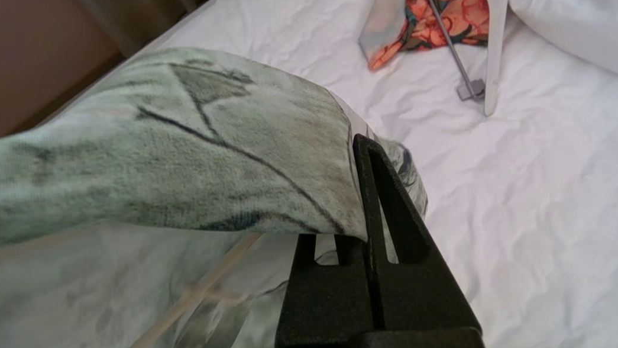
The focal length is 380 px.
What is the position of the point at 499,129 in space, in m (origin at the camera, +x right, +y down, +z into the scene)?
(0.351, -0.082, 0.684)

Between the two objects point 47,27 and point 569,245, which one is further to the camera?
point 47,27

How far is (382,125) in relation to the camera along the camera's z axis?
2.380 ft

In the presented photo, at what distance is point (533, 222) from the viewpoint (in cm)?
60.6

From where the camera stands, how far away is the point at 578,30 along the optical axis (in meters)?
0.652

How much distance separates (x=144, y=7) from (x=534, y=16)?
62.31 inches

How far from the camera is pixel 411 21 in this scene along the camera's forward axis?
2.522 ft

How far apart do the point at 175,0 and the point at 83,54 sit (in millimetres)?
473

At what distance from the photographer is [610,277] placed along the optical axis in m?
0.555

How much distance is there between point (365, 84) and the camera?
770 mm

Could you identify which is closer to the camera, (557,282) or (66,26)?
(557,282)

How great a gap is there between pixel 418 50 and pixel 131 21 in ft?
4.679

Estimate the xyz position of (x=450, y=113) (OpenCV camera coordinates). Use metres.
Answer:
(0.270, -0.115, 0.713)

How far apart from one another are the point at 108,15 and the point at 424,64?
54.79 inches

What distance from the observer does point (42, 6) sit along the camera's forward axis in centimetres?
140.9

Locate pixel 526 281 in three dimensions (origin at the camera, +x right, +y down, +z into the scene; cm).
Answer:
(33.4, 16.5, 57.4)

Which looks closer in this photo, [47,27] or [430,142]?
[430,142]

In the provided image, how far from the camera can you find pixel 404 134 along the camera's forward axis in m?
0.711

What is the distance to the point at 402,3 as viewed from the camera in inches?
31.00

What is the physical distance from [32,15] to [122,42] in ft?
1.052

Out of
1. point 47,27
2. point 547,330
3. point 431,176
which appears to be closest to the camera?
point 547,330

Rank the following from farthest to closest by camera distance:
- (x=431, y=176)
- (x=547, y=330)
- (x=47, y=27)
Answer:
(x=47, y=27) → (x=431, y=176) → (x=547, y=330)

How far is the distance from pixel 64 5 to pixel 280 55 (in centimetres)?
115.5
